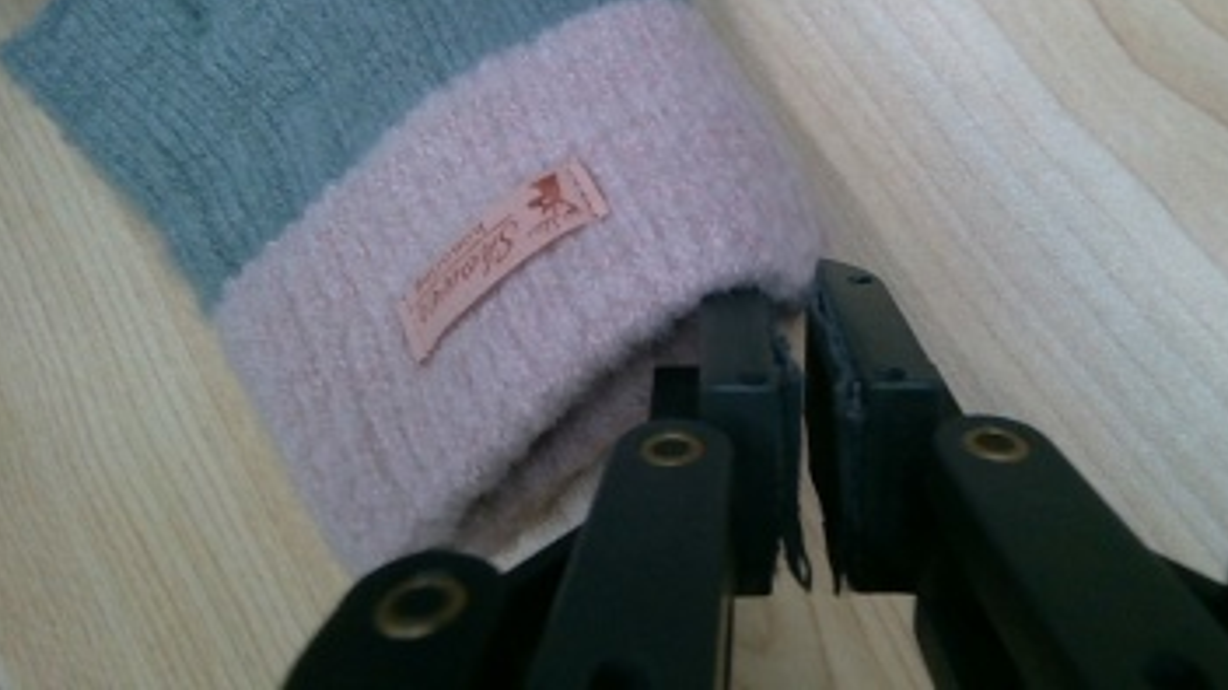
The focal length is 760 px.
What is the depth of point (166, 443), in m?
0.135
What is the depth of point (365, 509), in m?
0.086
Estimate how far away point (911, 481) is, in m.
0.075
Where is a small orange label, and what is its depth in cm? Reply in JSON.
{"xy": [558, 204], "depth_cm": 9.7}
